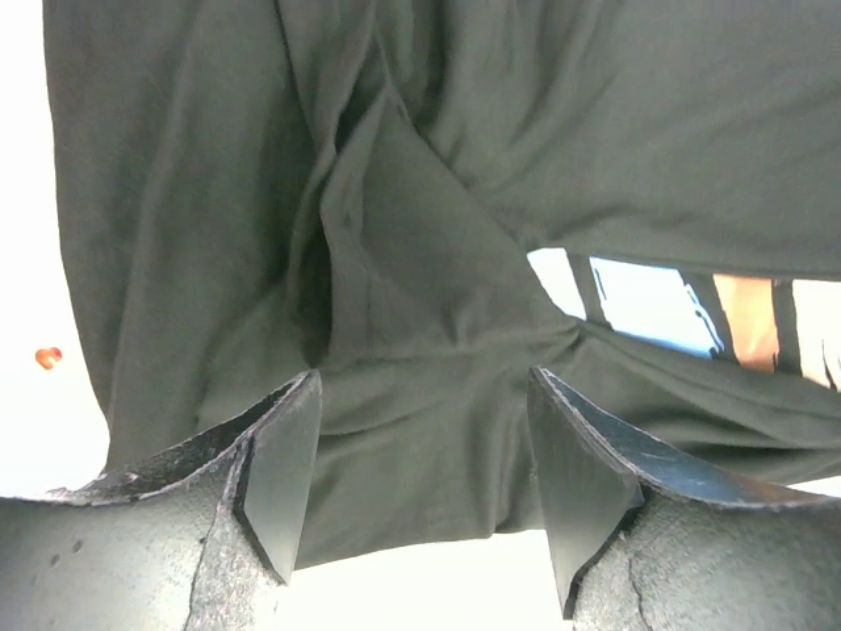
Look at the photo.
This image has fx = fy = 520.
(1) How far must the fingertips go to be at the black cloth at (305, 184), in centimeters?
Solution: about 8.2 cm
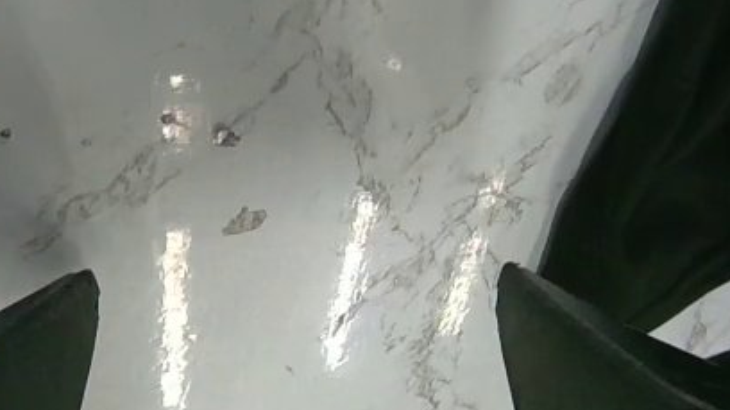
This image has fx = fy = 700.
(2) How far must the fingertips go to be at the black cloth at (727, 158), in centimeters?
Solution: about 15.4 cm
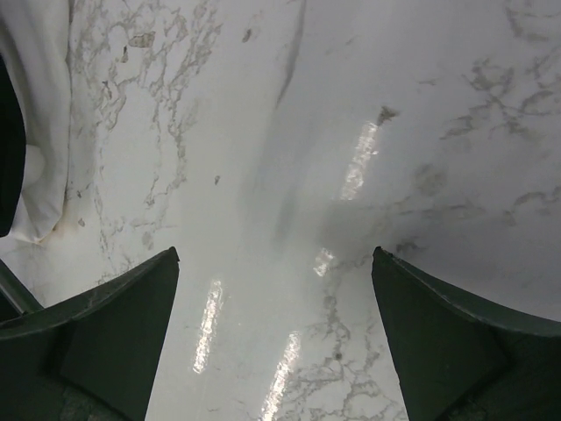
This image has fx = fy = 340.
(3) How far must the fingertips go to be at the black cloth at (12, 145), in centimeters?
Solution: about 22.4 cm
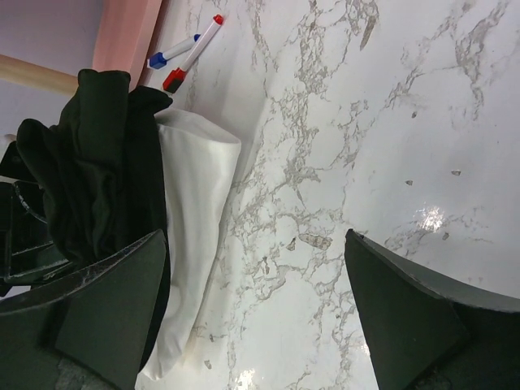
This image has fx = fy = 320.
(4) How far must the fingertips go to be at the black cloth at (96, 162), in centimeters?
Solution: about 14.3 cm
